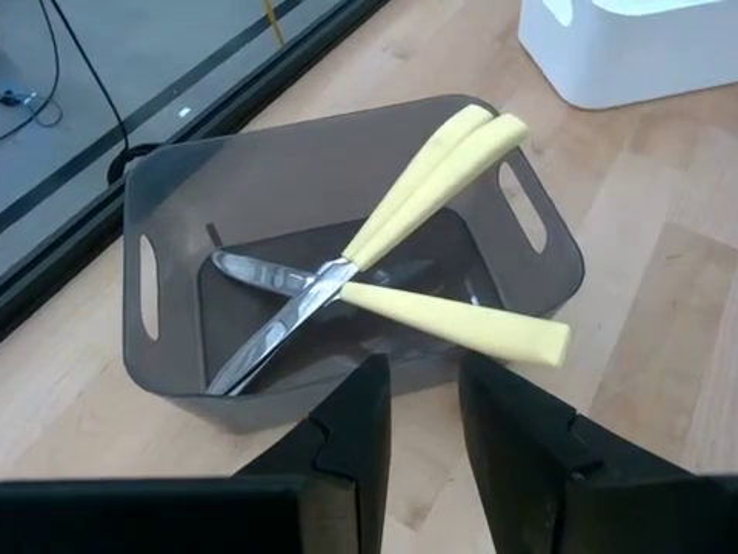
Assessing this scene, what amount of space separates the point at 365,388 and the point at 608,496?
43mm

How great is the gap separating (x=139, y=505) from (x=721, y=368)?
1.037ft

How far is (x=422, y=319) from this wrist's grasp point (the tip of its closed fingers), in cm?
11.5

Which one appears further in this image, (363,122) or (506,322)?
(363,122)

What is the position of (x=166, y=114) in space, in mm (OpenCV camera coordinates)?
(-696, -558, 1720)

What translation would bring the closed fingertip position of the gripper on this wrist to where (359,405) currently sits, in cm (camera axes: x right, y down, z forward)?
(-1.3, 0.0, -3.1)

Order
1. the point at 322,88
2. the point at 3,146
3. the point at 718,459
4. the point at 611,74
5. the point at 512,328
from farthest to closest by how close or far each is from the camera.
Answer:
the point at 3,146
the point at 322,88
the point at 611,74
the point at 718,459
the point at 512,328

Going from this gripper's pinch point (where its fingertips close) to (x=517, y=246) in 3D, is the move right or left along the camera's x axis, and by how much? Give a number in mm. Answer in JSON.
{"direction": "right", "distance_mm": 69}

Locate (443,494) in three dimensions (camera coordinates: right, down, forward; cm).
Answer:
(3.6, 10.5, 23.7)

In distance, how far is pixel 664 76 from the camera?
0.353 m

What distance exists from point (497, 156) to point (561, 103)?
0.603 ft

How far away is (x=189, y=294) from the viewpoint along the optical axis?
0.973 feet

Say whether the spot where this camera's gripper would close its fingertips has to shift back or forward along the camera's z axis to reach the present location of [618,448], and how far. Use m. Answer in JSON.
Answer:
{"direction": "back", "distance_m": 0.046}

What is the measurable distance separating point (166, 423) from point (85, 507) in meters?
0.249

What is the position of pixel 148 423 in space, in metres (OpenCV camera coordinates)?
(-0.116, 0.077, 0.261)

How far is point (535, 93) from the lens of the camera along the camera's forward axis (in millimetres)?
399

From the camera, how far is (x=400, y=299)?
232 mm

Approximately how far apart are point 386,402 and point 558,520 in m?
0.032

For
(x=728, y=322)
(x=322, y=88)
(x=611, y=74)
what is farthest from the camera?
(x=322, y=88)

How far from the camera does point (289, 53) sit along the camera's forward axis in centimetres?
40.8

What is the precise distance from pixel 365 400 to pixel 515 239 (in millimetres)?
211

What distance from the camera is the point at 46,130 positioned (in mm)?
1677

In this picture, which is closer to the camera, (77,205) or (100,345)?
(100,345)

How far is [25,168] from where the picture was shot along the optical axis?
1.582m

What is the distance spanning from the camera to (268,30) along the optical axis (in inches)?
78.09

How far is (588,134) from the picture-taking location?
37.1cm

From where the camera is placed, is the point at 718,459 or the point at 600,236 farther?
the point at 600,236
